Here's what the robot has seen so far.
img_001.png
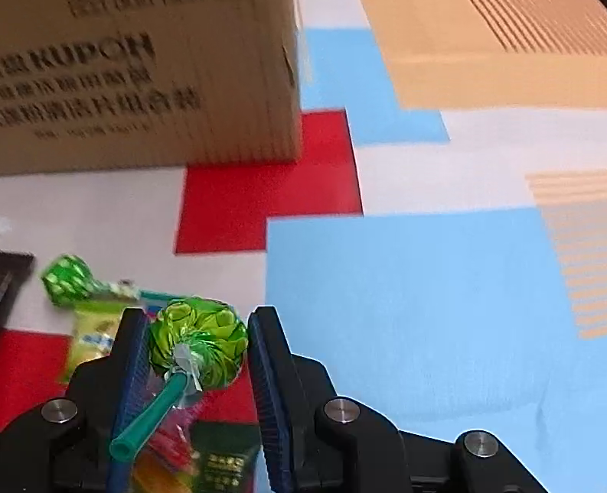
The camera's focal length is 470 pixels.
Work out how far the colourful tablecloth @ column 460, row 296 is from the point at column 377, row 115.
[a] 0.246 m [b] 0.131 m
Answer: b
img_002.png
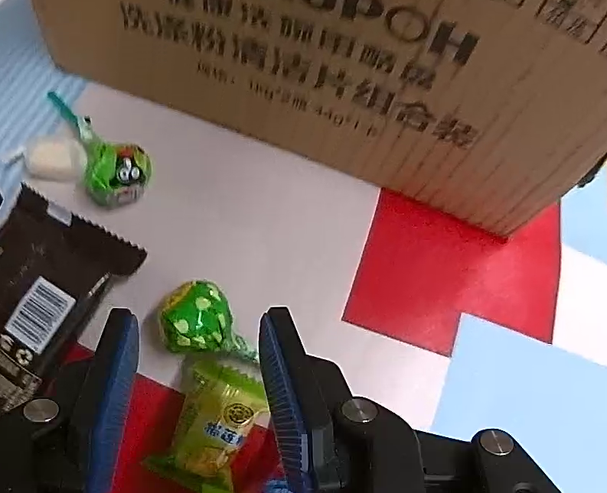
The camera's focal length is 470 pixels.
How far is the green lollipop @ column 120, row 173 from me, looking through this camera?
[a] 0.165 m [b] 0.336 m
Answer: a
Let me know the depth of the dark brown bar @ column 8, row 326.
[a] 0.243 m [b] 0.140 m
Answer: b
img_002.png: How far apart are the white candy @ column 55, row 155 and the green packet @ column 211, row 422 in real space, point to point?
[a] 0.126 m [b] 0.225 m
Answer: a
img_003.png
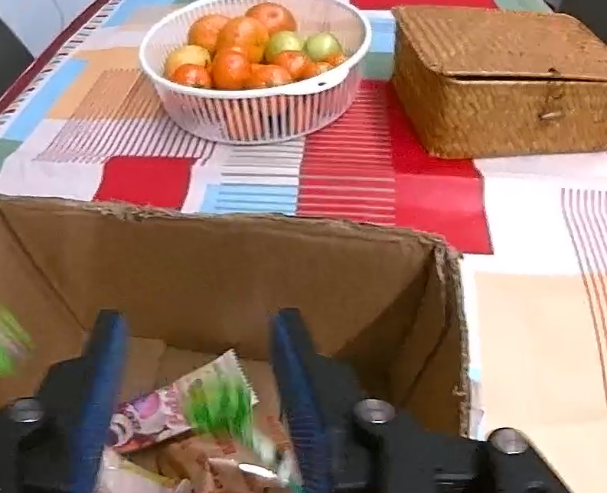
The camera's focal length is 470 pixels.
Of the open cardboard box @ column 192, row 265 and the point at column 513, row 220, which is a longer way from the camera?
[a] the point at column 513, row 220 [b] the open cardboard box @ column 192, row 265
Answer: a
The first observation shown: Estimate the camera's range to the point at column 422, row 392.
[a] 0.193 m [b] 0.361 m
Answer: a
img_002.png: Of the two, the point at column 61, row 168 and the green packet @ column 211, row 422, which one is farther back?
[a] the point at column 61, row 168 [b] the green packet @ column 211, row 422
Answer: a
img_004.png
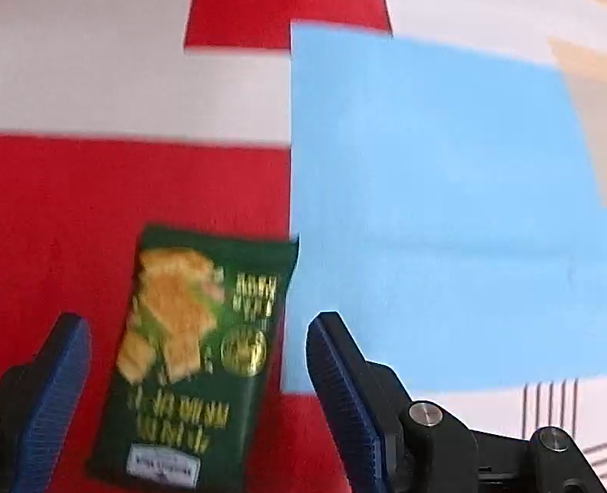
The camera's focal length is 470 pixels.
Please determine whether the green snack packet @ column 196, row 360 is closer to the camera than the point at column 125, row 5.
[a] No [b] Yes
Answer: b
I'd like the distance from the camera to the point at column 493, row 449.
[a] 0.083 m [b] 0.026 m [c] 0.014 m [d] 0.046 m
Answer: a
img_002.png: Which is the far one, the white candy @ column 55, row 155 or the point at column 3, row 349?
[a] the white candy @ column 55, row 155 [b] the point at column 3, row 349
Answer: a
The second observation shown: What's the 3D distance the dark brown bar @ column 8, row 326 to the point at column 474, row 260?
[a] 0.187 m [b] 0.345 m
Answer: a
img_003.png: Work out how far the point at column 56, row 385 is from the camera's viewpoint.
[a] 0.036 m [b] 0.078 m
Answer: b
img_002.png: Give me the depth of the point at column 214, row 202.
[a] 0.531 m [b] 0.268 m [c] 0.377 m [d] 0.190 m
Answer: d
